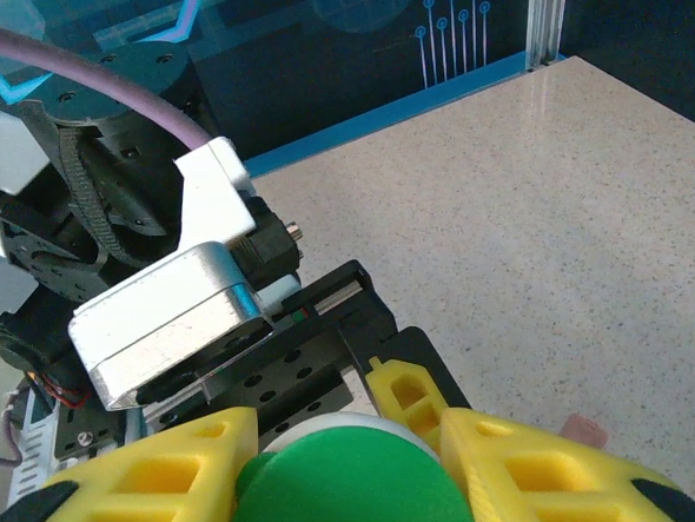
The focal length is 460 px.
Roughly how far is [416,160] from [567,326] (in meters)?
0.314

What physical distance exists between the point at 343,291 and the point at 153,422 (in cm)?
8.2

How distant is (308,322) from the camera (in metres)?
0.165

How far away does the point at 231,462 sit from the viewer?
0.234 feet

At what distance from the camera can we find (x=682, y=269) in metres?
0.452

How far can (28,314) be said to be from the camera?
0.403 metres

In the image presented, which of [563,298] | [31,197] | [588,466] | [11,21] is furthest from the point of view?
[11,21]

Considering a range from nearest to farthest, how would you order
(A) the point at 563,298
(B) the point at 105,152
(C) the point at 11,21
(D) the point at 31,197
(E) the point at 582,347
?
(B) the point at 105,152 → (D) the point at 31,197 → (E) the point at 582,347 → (A) the point at 563,298 → (C) the point at 11,21

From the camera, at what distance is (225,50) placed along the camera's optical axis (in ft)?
2.076

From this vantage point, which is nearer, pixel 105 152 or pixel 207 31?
pixel 105 152

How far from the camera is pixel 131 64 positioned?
0.177 m

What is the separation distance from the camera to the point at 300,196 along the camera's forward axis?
2.143 feet

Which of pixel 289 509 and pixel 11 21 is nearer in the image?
pixel 289 509

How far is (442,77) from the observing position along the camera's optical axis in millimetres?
778

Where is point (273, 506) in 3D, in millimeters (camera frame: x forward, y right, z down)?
(69, -11, 37)

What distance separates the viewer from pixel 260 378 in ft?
0.527

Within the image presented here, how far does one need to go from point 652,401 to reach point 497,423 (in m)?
0.385

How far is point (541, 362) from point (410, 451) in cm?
39.3

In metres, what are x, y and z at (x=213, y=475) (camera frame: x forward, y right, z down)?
(0.065, -0.019, 0.031)

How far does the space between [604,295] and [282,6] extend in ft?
1.761

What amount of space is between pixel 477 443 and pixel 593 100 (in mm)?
713

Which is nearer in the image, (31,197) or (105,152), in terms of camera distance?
(105,152)

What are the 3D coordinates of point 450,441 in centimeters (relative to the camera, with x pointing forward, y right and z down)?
(8.4, 1.9, 3.3)
